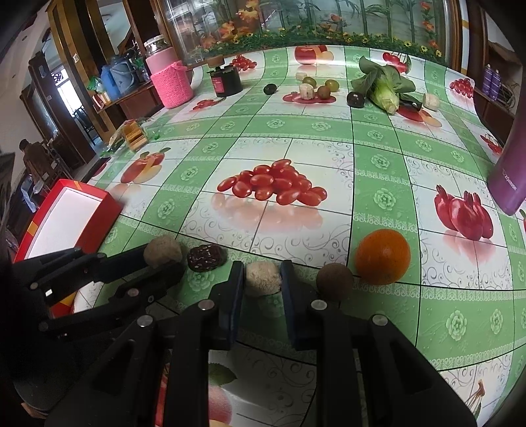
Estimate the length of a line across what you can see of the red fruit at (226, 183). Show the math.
Actual span ≈ 2.1 cm
Endpoints: (217, 189), (236, 178)
Span in the image = √((236 − 217)² + (189 − 178)²) = 22 px
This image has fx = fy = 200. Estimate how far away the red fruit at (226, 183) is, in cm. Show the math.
Depth = focal length × actual span ÷ span in the image = 200 × 2.1 ÷ 22 = 19.1 cm
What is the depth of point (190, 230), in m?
0.16
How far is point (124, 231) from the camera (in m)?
0.18
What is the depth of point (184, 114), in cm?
33.8
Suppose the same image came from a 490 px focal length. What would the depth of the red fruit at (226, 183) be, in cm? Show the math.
Depth = focal length × actual span ÷ span in the image = 490 × 2.1 ÷ 22 = 46.8 cm
